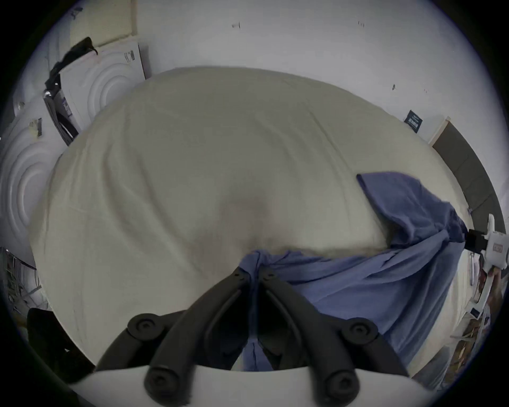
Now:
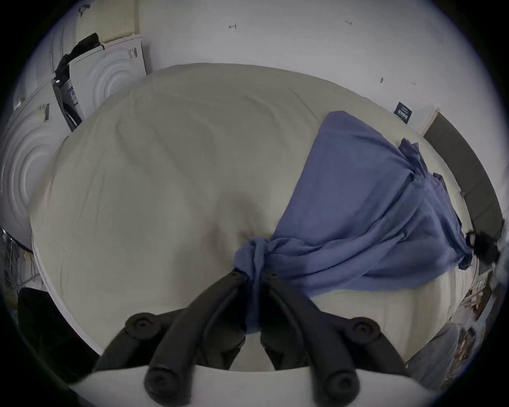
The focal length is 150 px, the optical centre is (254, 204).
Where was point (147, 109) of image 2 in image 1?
[139, 137]
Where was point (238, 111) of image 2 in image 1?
[246, 151]
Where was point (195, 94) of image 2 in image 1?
[194, 118]
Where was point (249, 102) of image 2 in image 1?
[257, 134]
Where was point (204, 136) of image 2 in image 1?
[205, 197]
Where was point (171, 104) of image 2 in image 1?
[166, 134]
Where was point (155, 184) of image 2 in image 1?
[157, 267]
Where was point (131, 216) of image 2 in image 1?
[139, 300]
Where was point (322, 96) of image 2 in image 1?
[337, 115]
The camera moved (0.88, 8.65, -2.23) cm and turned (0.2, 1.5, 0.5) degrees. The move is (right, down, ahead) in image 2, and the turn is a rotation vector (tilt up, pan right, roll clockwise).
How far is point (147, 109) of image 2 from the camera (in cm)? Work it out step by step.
Match in image 1: (139, 137)
Lens distortion: too large to triangulate
Depth by eye ≈ 23.7 cm
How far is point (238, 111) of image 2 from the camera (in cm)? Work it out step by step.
Match in image 1: (246, 151)
Lens distortion: too large to triangulate
Depth by eye ≈ 23.0 cm
